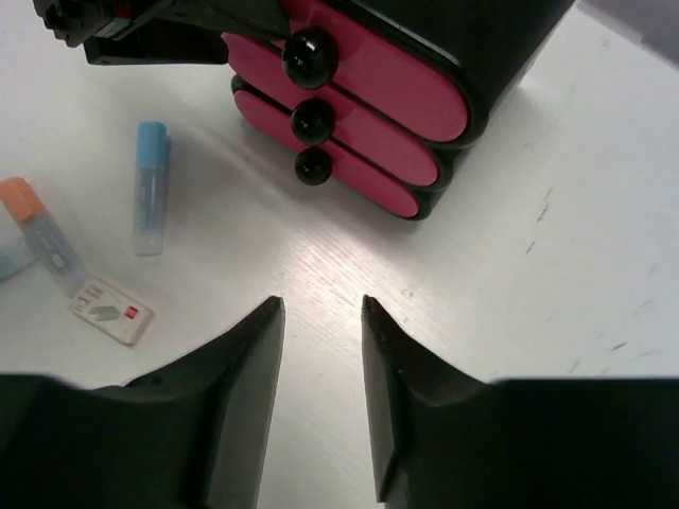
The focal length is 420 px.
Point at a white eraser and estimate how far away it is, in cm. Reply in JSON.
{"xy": [109, 310], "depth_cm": 31.7}
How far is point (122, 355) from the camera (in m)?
0.323
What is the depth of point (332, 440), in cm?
31.2
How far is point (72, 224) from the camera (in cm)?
35.1
